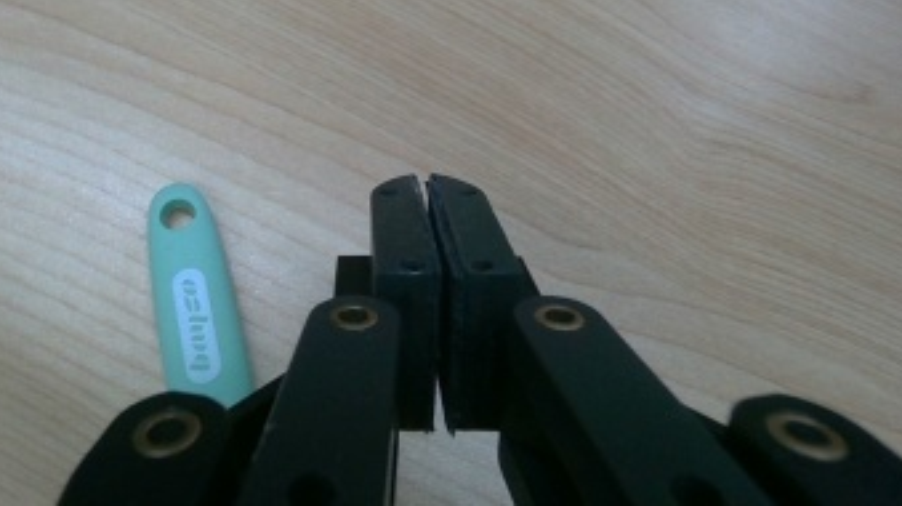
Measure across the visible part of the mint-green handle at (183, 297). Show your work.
Real size ≈ 1.7 cm
Opposite edges: (154, 303), (233, 289)
Size in the image = √((233 − 154)² + (303 − 289)²) = 80 px
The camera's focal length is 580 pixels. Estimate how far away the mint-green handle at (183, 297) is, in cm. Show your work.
Depth = focal length × real size ÷ size in the image = 580 × 1.7 ÷ 80 = 12.3 cm
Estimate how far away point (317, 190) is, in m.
0.15
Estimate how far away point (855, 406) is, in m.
0.14
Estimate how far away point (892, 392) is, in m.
0.14
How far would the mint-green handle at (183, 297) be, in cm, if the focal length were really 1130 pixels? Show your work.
Depth = focal length × real size ÷ size in the image = 1130 × 1.7 ÷ 80 = 24.0 cm
